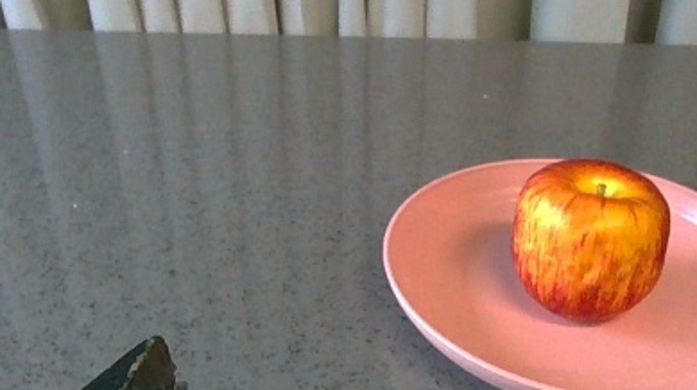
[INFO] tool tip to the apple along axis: 0.171m
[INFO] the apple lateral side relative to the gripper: Right
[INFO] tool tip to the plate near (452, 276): 0.260m
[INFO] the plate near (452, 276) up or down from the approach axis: Down
